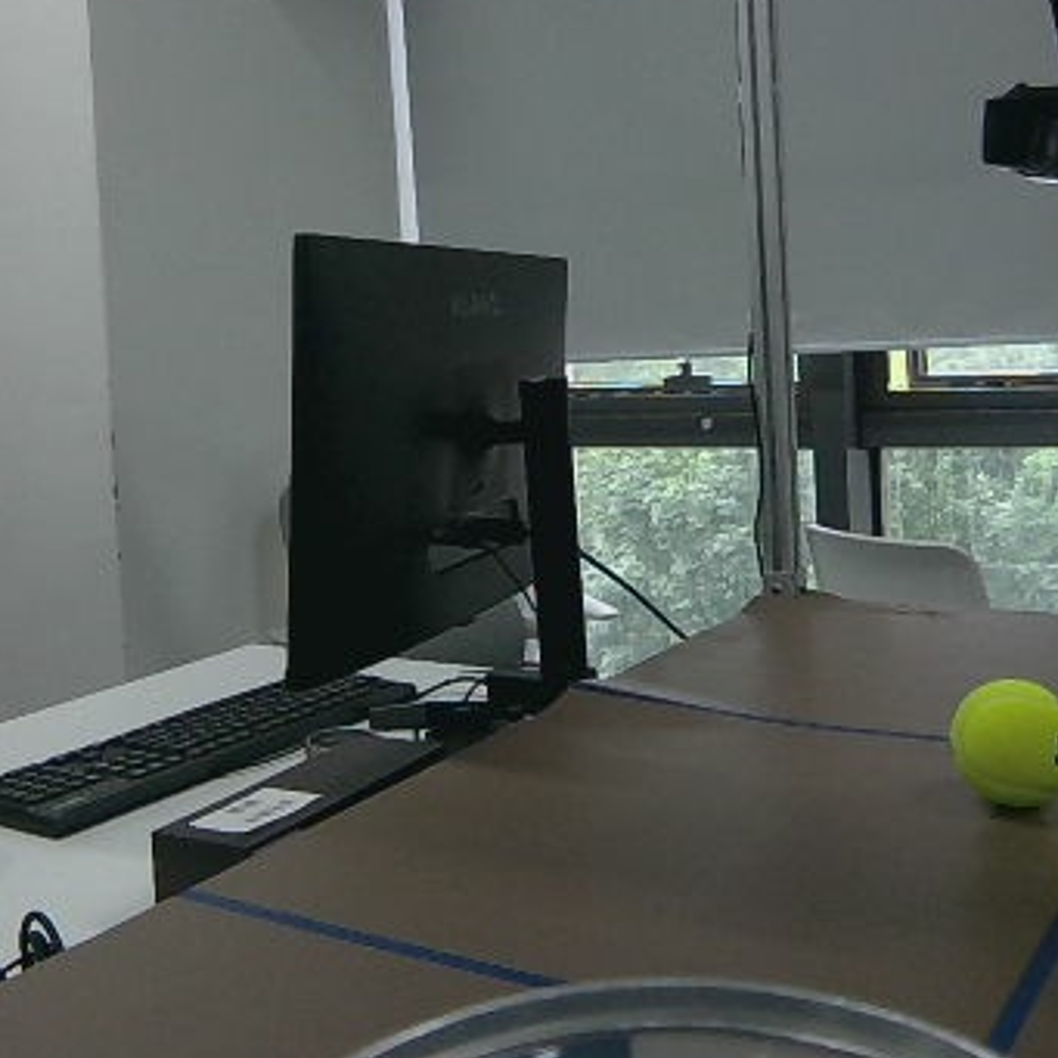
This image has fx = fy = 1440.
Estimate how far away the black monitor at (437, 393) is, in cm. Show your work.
True span ≈ 31.5 cm
Edge pixels: (437, 246), (437, 634)
Span in the image = 634 - 246 = 388 px
Depth = focal length × true span / span in the image = 1440 × 31.5 / 388 = 116.9 cm
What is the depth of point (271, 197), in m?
2.625
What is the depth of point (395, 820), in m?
0.816
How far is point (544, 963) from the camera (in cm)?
63.0
